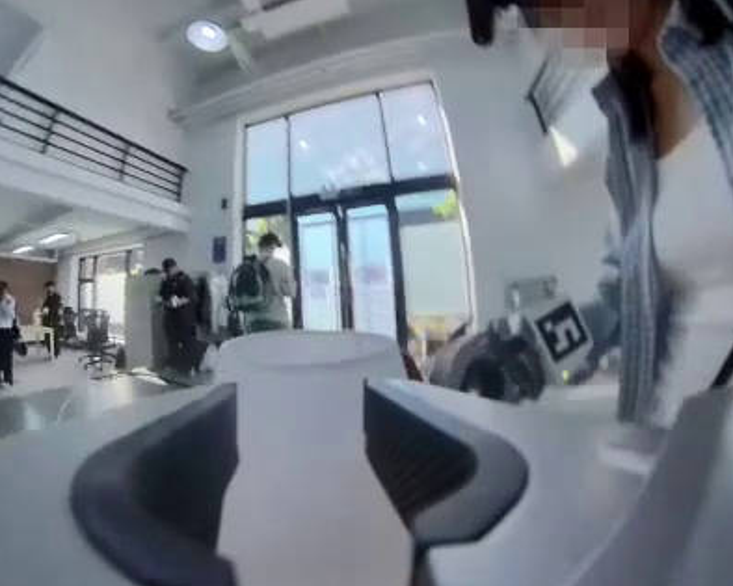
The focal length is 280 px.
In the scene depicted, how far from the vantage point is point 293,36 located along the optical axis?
10.365 feet

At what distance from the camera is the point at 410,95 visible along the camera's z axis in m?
3.52

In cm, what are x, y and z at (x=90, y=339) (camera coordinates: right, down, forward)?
(-446.7, 99.2, 325.2)

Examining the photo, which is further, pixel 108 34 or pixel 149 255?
pixel 149 255

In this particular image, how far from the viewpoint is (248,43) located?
9.678 feet

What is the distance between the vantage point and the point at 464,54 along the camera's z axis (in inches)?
123.72

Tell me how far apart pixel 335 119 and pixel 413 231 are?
6.627 ft

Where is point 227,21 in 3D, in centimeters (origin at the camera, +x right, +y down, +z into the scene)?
(-169.8, -376.4, 244.2)

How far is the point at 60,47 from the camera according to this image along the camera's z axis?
1.21 m

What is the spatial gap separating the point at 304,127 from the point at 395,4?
90.52 inches

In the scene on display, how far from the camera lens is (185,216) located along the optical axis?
3596 millimetres

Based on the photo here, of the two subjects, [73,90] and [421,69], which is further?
[421,69]

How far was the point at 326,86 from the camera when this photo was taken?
3.36 metres

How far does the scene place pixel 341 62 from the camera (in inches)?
121.46

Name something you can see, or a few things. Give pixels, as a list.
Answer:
- shade (307, 456)

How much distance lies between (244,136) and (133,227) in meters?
2.39

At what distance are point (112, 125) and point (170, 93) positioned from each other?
1274mm
